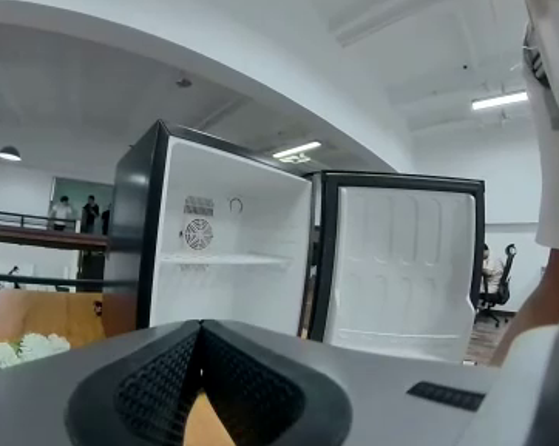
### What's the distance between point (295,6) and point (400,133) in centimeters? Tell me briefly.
It comes to 287.2 cm.

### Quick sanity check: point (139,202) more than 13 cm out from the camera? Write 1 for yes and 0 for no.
1

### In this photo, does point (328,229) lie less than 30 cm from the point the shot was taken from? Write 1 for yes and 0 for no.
0

